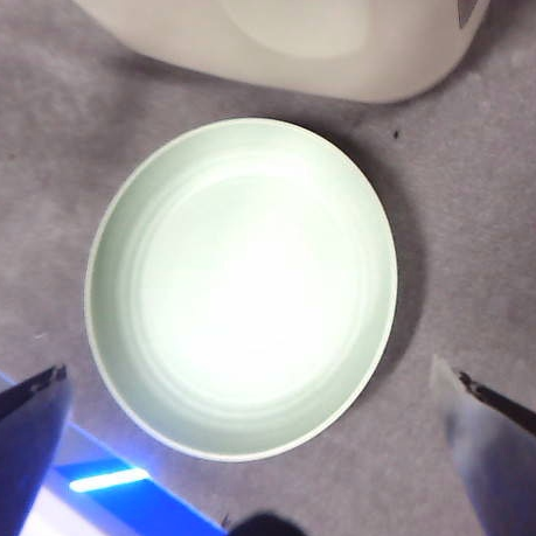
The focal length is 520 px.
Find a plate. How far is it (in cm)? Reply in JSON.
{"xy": [242, 285], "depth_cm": 32.7}
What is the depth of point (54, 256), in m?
0.39
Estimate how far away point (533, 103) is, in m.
0.28
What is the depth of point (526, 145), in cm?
27.9
